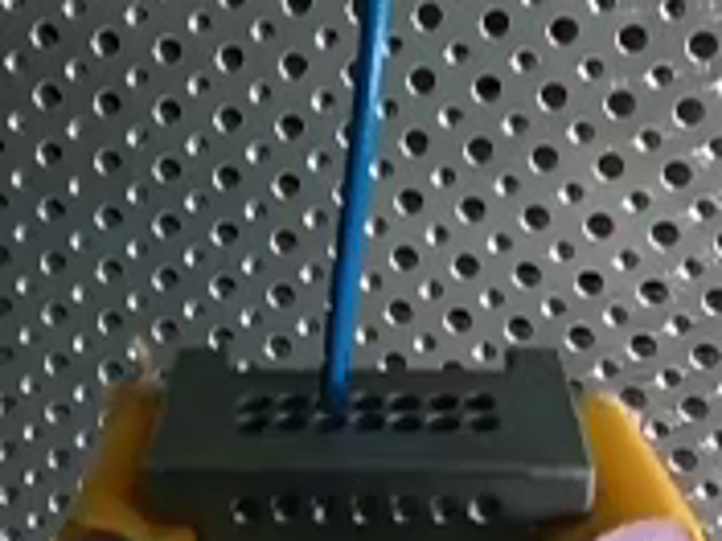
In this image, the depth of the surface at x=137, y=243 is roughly 418 millimetres.
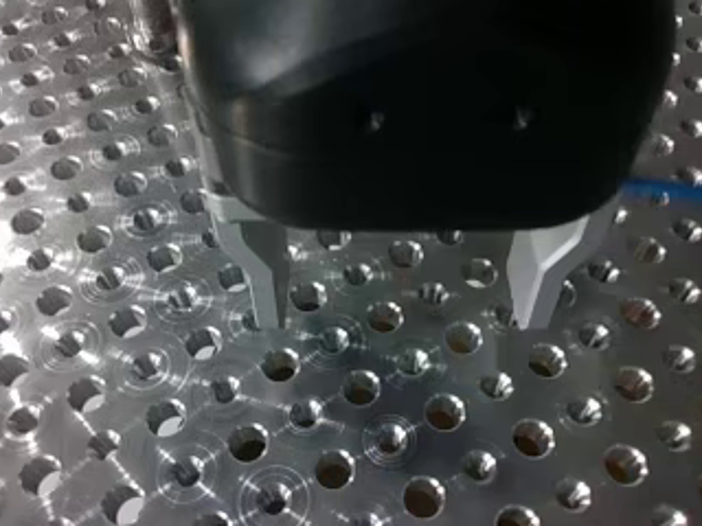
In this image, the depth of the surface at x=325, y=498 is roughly 142 millimetres.
